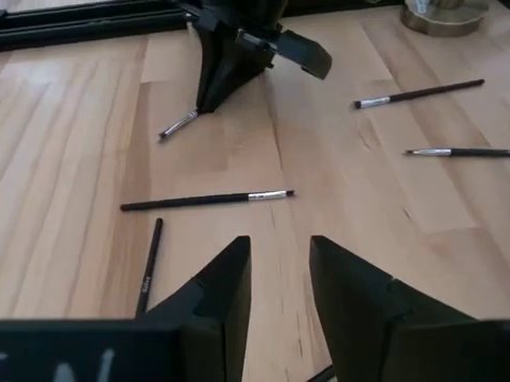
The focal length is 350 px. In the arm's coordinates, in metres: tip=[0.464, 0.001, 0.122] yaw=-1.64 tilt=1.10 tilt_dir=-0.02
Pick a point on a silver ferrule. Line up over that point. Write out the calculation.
Silver ferrule: at (275, 194)
Where the gripper would land: (288, 371)
Gap right in the image: about -0.001 m
Gap up in the image: about 0.129 m
Image right, in the arm's axes = (cos(yaw), sin(yaw)) = (cos(-1.64), sin(-1.64)) = (-0.069, -0.998)
Image up, in the arm's axes = (-sin(yaw), cos(yaw)) = (0.998, -0.069)
Move = gap right * image right + gap up * image up = -0.001 * (-0.069, -0.998) + 0.129 * (0.998, -0.069) = (0.129, -0.008) m
Target = tip + move = (0.464, 0.001) + (0.129, -0.008) = (0.593, -0.007) m
Distance to move = sqrt(0.129^2 + (-0.008)^2) = 0.129 m
Already lined up (within 0.02 m)? 0.129 >= 0.02, so no
